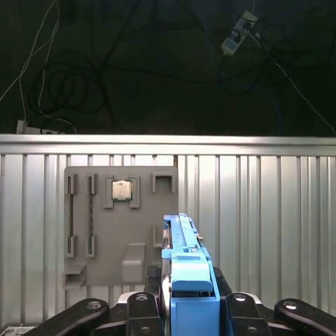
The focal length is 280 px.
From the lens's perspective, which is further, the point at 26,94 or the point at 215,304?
the point at 26,94

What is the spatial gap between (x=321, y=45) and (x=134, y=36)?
0.940m

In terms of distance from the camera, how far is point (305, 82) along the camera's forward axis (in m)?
1.387

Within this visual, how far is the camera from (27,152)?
1.664 ft

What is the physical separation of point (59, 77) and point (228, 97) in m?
0.825

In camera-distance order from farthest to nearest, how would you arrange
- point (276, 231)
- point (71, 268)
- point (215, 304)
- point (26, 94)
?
point (26, 94)
point (276, 231)
point (71, 268)
point (215, 304)

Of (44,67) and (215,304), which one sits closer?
(215,304)

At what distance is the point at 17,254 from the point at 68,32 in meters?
1.186

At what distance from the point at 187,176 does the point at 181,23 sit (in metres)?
1.107

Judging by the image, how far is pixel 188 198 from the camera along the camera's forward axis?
1.708ft

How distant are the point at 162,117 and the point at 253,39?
1.967ft

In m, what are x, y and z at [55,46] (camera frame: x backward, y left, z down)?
(-1.335, 0.542, -0.586)

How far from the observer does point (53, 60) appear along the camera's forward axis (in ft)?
4.372

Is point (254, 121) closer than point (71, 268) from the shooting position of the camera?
No

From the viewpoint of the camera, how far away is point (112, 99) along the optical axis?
4.397ft

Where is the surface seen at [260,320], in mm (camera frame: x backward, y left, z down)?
(-95, -32, 53)

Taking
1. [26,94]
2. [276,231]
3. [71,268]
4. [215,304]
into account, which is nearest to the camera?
[215,304]

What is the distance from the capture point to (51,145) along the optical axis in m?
0.514

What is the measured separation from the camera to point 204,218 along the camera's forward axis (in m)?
0.520

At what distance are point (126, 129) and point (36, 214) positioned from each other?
2.884ft

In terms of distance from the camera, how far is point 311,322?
0.096 meters

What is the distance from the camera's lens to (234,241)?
52.1cm

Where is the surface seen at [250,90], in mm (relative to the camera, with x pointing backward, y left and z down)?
(-1375, -412, -384)
